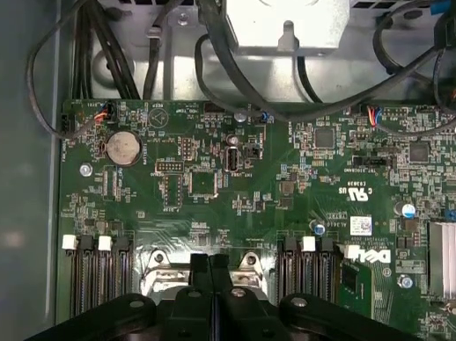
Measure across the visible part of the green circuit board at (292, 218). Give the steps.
Real span: about 22.5 cm
Edges: (59, 208), (428, 225)
Span in the image = sqrt((428 - 59)^2 + (225 - 208)^2) = 369 px
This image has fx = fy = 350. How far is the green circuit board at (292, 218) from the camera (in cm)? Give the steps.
Depth = focal length * real span / span in the image = 350 * 22.5 / 369 = 21.3 cm
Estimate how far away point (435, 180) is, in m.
0.21
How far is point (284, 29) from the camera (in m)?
0.14
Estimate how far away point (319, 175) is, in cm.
21.2
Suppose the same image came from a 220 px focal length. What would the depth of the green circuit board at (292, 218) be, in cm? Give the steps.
Depth = focal length * real span / span in the image = 220 * 22.5 / 369 = 13.4 cm
